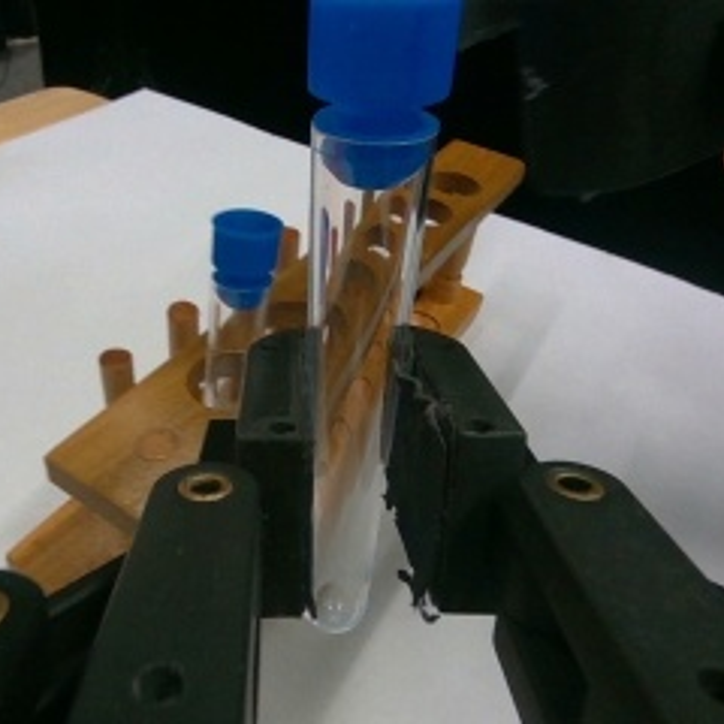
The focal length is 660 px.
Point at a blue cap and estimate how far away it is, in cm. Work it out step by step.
Pixel: (248, 227)
Edges: (247, 209), (247, 306)
Size in the image = 306 - 209 = 97 px
Physical size ~ 2.2 cm
Distance = focal length * physical size / size in the image = 660 * 2.2 / 97 = 15.0 cm
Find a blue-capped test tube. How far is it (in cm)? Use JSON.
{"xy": [381, 40], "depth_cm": 5.6}
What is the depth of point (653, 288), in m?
0.388
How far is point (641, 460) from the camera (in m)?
0.281
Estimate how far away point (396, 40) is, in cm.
5.5
